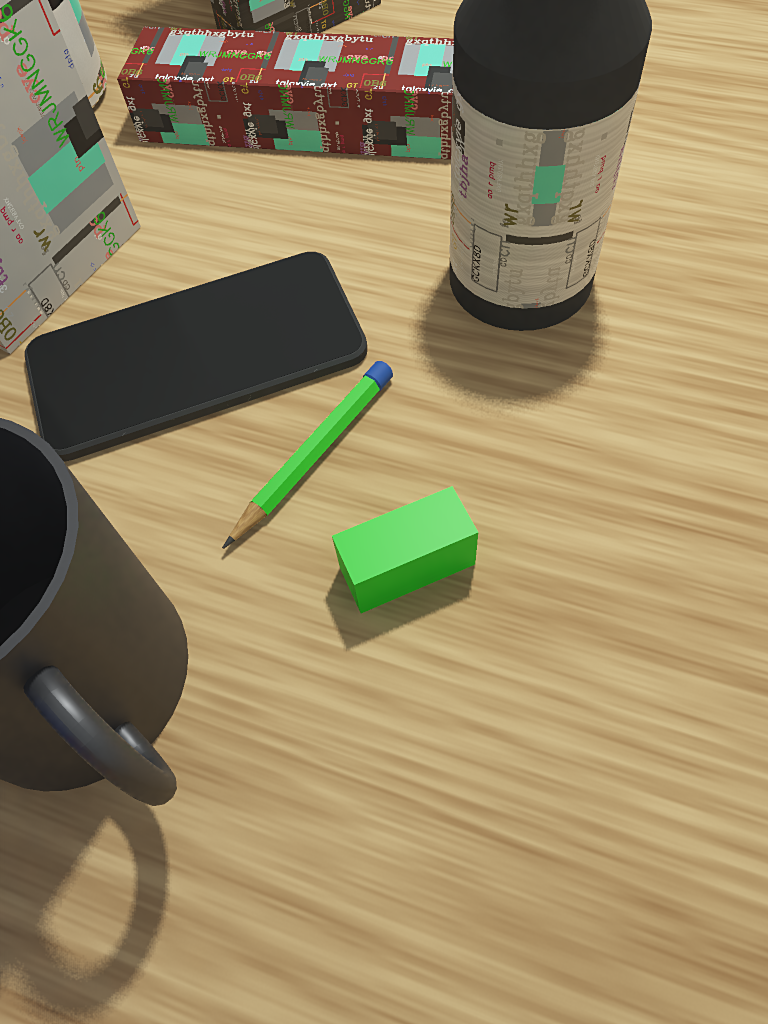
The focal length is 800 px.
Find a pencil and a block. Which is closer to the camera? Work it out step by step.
Pencil: pixel (312, 449), depth ≈ 33.7 cm
Block: pixel (406, 549), depth ≈ 29.1 cm
Depths: 29.1 < 33.7
Closer: block
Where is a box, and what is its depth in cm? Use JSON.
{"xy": [292, 91], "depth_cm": 41.1}
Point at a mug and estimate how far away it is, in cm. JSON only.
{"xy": [78, 637], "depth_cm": 21.9}
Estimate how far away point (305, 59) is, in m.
0.42
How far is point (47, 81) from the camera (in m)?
0.34
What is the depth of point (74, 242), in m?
0.39
